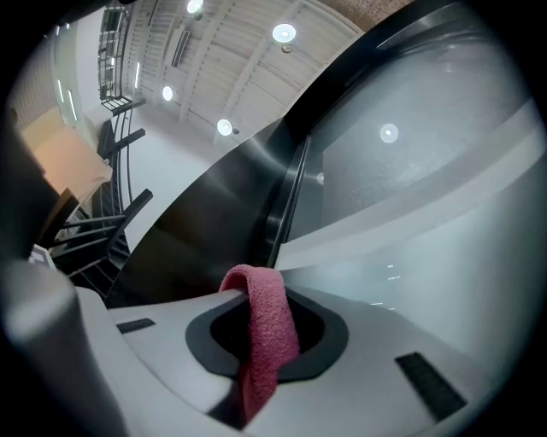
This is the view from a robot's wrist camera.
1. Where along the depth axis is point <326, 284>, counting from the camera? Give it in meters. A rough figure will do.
0.11 m.
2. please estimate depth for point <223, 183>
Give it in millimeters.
320 mm.
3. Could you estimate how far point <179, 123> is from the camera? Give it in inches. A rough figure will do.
144 in.
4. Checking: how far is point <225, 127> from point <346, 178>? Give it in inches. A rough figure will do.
165 in.
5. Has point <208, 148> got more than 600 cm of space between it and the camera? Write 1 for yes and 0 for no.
0
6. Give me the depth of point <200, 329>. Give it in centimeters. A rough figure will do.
4 cm.
